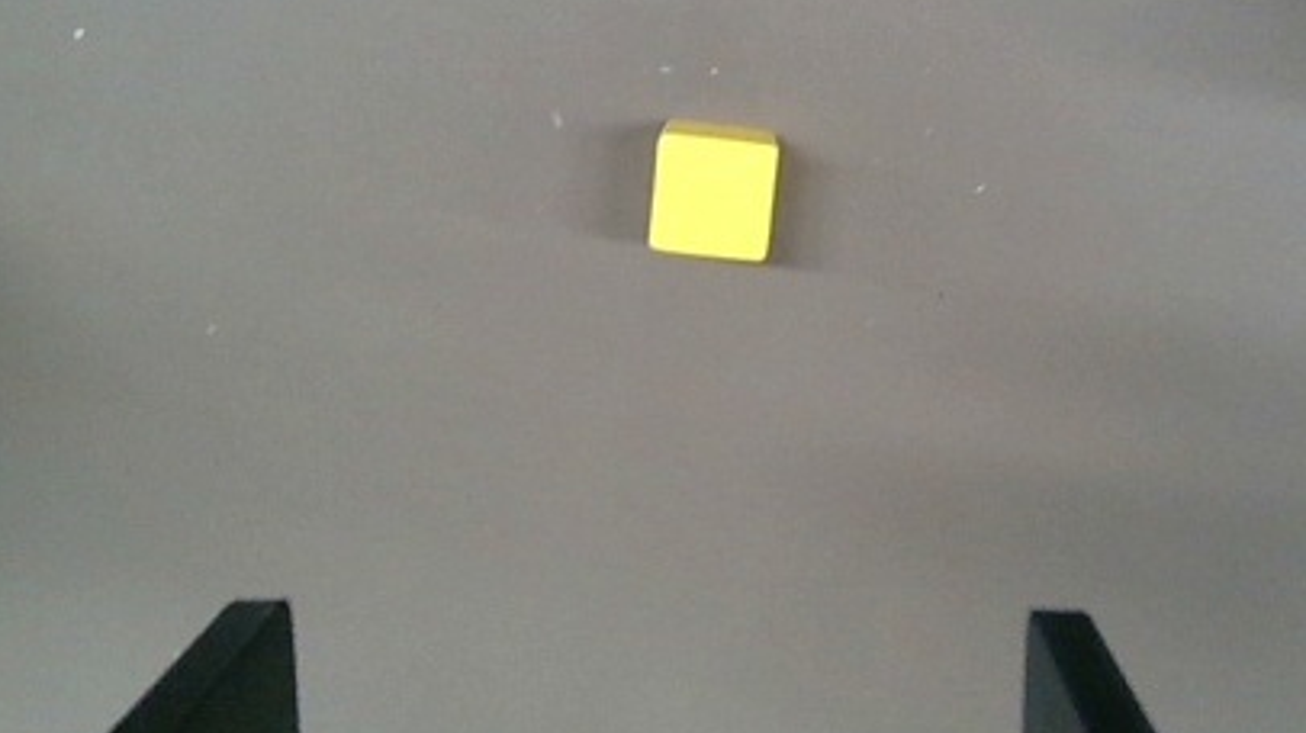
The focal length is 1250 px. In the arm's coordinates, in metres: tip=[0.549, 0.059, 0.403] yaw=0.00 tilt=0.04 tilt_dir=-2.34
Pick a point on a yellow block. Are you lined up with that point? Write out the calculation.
Yellow block: at (718, 194)
Where the gripper would land: (745, 206)
Offset right in the image: about -0.011 m
Offset up in the image: about 0.005 m
Image right, in the arm's axes = (cos(yaw), sin(yaw)) = (cos(0.00), sin(0.00)) = (1.000, 0.000)
Image up, in the arm's axes = (-sin(yaw), cos(yaw)) = (0.000, 1.000)
Move = offset right * image right + offset up * image up = -0.011 * (1.000, 0.000) + 0.005 * (0.000, 1.000) = (-0.011, 0.005) m
Goal = tip + move = (0.549, 0.059) + (-0.011, 0.005) = (0.538, 0.064) m
Distance to move = sqrt((-0.011)^2 + 0.005^2) = 0.012 m
Lined up (within 0.02 m)? 0.012 < 0.02, so yes
